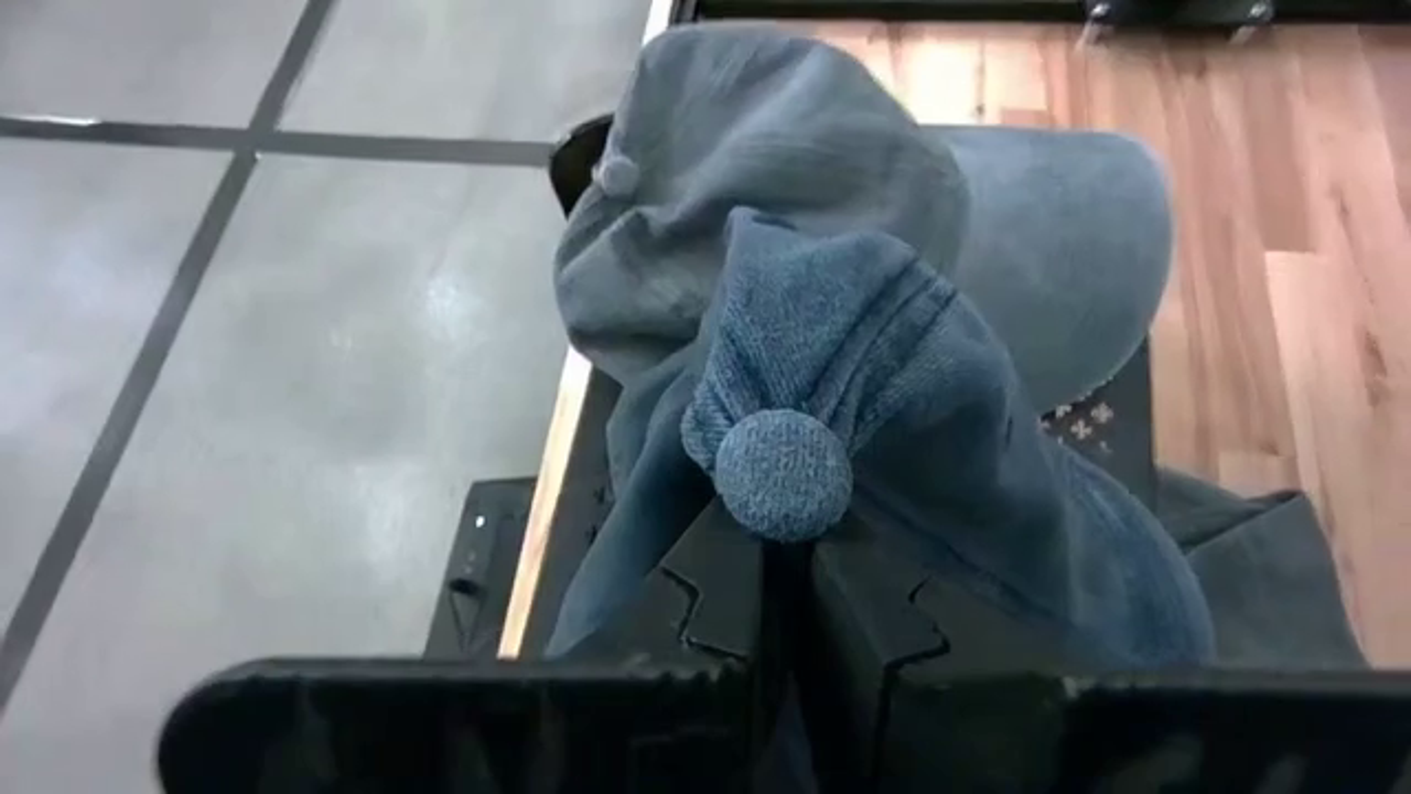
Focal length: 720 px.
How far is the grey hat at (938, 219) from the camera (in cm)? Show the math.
Real size ≈ 21.8 cm
Edge pixels: (583, 195), (1170, 235)
Size in the image = √((1170 − 583)² + (235 − 195)²) = 588 px
Distance from the camera = focal length × real size / size in the image = 720 × 21.8 / 588 = 26.7 cm
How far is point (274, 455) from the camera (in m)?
1.442
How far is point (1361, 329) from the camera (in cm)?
43.8
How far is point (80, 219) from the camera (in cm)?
175.8
